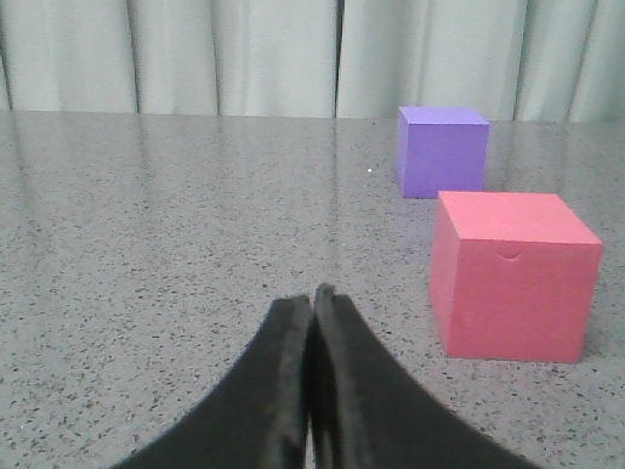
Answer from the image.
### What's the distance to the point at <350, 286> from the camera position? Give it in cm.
33.7

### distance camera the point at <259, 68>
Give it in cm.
70.3

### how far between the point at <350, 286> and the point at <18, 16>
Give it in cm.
58.3

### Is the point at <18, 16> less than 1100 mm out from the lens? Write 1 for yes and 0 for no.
1

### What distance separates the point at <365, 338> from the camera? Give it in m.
0.100

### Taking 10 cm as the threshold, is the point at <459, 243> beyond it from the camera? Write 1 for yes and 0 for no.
1

